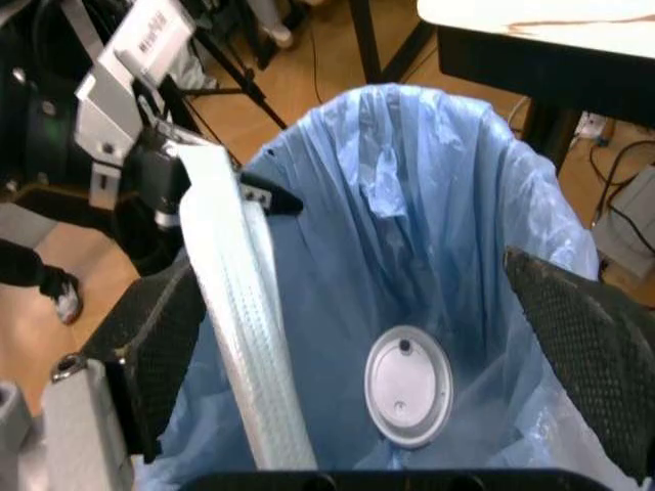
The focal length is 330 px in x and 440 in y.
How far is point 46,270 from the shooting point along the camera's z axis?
1.466 m

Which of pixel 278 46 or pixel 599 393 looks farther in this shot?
pixel 278 46

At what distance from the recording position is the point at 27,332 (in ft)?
5.068

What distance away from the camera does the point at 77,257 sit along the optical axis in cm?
169.1

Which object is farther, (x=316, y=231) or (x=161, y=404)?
(x=316, y=231)

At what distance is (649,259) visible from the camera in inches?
30.86

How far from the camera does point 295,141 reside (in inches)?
10.21

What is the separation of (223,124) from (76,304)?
0.961 metres

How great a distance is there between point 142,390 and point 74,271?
6.531ft

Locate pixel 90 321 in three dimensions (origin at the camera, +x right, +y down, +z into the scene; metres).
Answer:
(-1.032, 0.247, 1.443)

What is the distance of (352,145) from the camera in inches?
10.47

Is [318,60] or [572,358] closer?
[572,358]

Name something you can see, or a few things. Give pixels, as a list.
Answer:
- white plastic wrapper (246,338)
- white lid (407,387)

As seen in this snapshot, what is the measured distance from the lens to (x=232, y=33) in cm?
207.8

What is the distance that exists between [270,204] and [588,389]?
211mm

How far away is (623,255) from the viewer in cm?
80.6

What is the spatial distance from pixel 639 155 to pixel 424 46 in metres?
0.872

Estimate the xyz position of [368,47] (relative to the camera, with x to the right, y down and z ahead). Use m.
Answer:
(0.169, -0.574, 1.267)
